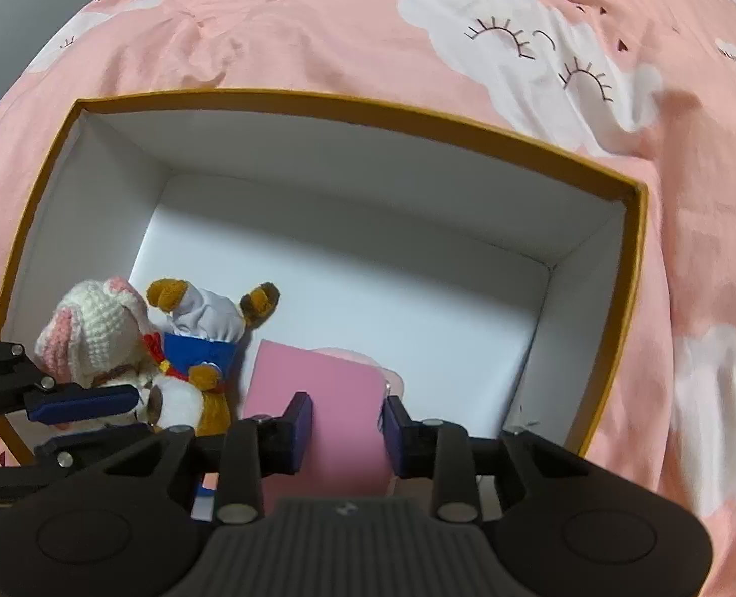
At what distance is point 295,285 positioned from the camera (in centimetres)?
22.3

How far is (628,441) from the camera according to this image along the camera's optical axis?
0.547 ft

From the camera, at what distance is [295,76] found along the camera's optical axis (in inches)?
9.21

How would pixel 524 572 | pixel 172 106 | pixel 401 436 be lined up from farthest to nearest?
pixel 172 106 → pixel 401 436 → pixel 524 572

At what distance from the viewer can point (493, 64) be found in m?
0.22

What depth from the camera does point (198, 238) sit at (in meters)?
0.24

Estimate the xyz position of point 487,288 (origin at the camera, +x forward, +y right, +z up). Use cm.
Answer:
(20.6, 6.8, 0.6)

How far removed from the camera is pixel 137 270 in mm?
245

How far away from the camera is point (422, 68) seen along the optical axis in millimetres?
229

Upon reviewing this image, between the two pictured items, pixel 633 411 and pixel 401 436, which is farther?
pixel 633 411

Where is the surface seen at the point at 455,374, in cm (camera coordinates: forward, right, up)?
(20.0, 4.9, -4.2)

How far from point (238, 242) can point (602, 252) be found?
20.9 cm

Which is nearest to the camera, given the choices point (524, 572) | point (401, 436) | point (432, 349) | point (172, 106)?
point (524, 572)

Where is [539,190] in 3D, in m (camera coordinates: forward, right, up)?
(0.131, 0.067, 0.043)

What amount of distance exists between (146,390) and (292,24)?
11.61 inches

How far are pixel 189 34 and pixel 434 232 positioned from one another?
33.4 cm

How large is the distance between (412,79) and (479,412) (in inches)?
8.78

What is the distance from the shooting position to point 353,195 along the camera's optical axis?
0.21 meters

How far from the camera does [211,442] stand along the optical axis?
3.19 inches

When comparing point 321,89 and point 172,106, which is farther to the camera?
point 321,89

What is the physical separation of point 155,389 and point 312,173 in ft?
0.49

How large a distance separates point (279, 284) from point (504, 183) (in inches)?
5.67

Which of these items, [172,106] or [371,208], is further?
[371,208]
